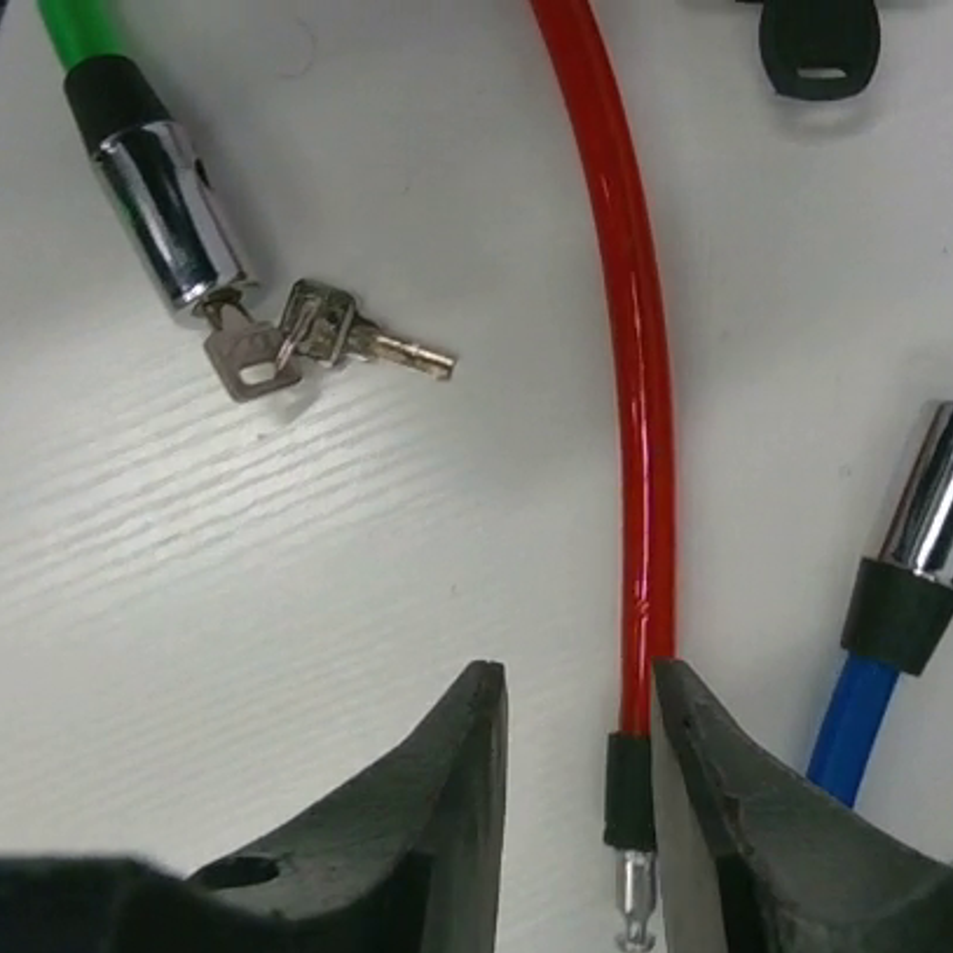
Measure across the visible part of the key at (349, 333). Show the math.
True size ~ 4.0 cm
Endpoints: (286, 310), (453, 371)
Size in the image = sqrt((453 - 286)**2 + (371 - 310)**2) = 178 px
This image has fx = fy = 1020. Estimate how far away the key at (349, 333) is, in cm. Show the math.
Distance = focal length * true size / size in the image = 1020 * 4.0 / 178 = 22.9 cm
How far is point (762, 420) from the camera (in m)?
0.240
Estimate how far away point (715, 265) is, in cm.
23.9
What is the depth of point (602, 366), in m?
0.238
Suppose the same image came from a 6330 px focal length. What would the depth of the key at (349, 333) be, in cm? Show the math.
Distance = focal length * true size / size in the image = 6330 * 4.0 / 178 = 142.2 cm
